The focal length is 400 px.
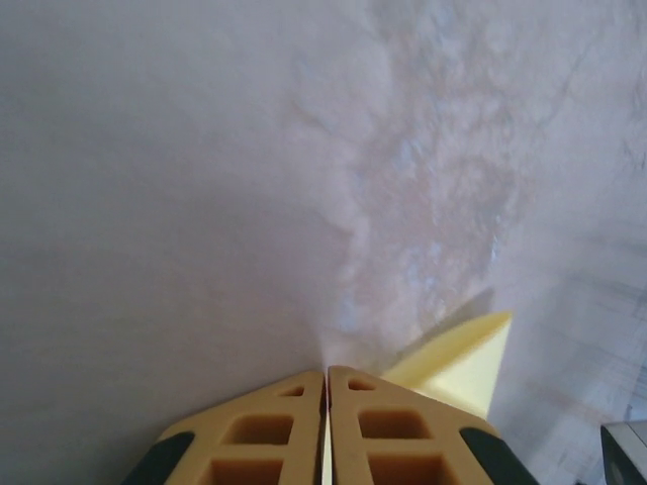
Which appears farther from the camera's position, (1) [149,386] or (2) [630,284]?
(2) [630,284]

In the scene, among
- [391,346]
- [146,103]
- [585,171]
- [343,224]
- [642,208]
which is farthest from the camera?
[642,208]

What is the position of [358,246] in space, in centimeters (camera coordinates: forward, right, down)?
(8.9, 0.9, 0.1)

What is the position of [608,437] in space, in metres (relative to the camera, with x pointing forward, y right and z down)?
(0.178, 0.131, 0.090)

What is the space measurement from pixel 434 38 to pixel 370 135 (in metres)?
0.028

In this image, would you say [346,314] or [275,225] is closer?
[275,225]

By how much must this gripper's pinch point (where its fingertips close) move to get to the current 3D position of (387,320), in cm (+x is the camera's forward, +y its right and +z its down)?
(1.2, 1.7, -1.3)

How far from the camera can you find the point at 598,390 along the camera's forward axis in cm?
36.6

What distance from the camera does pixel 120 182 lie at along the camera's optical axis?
0.054 meters

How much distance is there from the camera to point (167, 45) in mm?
53

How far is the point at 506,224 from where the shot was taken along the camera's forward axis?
0.138 m

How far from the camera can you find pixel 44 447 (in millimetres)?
57

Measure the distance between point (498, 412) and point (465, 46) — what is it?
0.169m

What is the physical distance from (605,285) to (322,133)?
275 mm

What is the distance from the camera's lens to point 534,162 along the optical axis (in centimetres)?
13.9

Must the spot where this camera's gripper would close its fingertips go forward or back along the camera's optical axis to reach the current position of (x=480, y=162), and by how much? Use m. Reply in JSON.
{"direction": "forward", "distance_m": 0.021}

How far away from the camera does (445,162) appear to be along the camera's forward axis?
0.338ft

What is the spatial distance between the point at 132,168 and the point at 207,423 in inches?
1.72

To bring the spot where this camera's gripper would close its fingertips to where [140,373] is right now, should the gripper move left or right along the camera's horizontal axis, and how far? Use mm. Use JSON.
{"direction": "left", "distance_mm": 30}

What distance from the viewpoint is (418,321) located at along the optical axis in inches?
4.56

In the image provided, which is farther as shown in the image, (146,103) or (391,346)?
(391,346)

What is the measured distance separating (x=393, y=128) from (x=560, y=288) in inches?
6.41

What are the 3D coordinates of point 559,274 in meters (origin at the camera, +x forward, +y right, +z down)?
(0.192, 0.118, 0.017)

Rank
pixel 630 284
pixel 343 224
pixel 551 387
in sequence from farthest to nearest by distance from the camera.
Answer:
1. pixel 630 284
2. pixel 551 387
3. pixel 343 224

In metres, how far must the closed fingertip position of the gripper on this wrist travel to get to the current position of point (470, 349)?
0.056

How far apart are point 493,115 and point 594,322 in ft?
0.774

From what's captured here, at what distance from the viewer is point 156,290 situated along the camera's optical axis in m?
0.061
